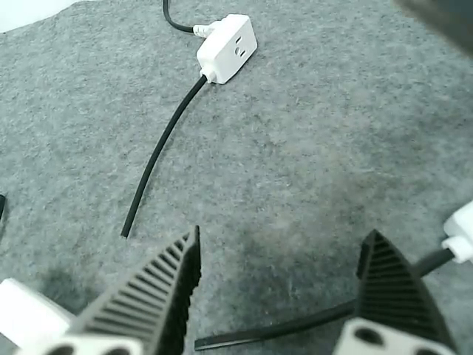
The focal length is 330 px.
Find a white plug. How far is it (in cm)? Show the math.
Pixel: (230, 44)
Edges: (205, 74), (250, 21)
Apparent span = √((250 - 205)² + (74 - 21)²) = 70 px
Actual span ≈ 5.6 cm
Depth = focal length × actual span / apparent span = 330 × 5.6 / 70 = 26.4 cm
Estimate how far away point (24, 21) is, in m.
0.387
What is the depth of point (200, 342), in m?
0.166
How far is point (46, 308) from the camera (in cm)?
16.2
